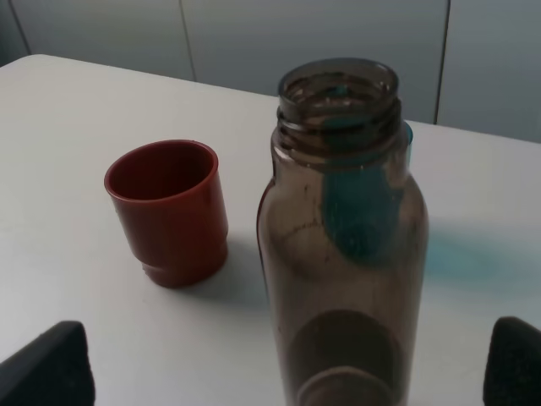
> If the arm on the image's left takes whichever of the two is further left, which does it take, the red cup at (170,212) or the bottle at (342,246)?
the red cup
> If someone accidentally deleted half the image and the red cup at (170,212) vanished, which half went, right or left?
left
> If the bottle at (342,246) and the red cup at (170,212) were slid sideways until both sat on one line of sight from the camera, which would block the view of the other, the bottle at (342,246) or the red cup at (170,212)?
the bottle
